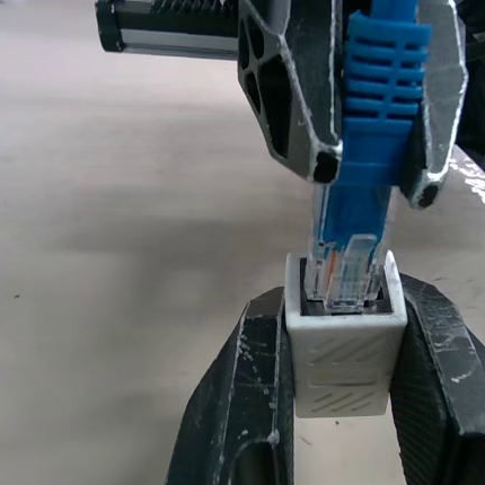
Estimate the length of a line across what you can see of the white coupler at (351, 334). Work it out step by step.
Actual size ≈ 1.9 cm
Endpoints: (290, 337), (402, 332)
Size in pixels = sqrt((402 - 290)^2 + (337 - 332)^2) = 112 px
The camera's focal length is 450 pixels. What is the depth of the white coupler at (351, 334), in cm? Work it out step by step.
Depth = focal length * actual size / size in pixels = 450 * 1.9 / 112 = 7.6 cm
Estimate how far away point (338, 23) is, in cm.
6.6
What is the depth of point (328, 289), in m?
0.077
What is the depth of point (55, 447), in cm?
10.5
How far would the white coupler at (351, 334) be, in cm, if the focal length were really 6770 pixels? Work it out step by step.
Depth = focal length * actual size / size in pixels = 6770 * 1.9 / 112 = 114.8 cm
